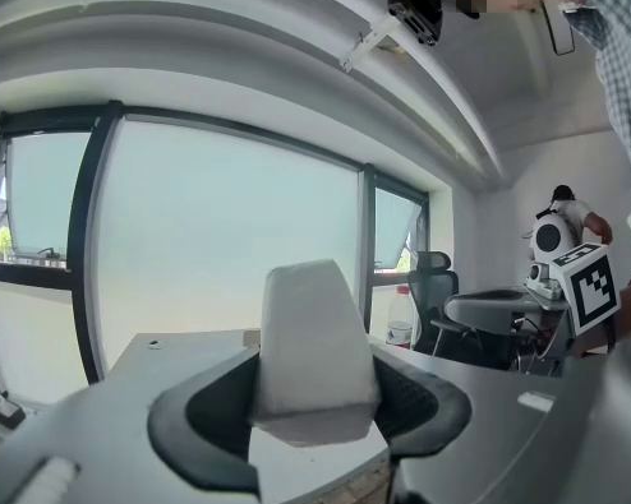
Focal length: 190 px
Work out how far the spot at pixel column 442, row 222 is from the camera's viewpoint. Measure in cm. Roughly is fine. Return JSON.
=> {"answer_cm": 174}
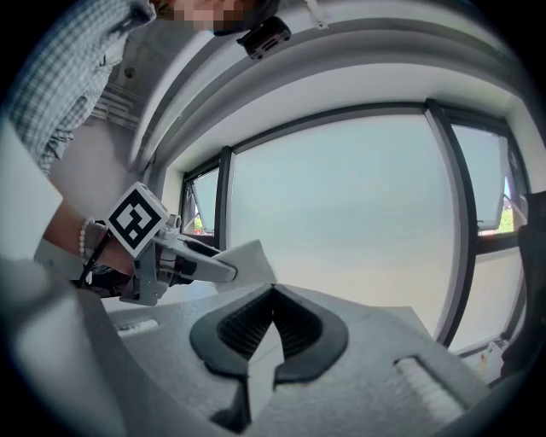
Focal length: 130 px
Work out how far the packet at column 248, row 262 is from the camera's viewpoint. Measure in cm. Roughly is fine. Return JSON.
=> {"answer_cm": 20}
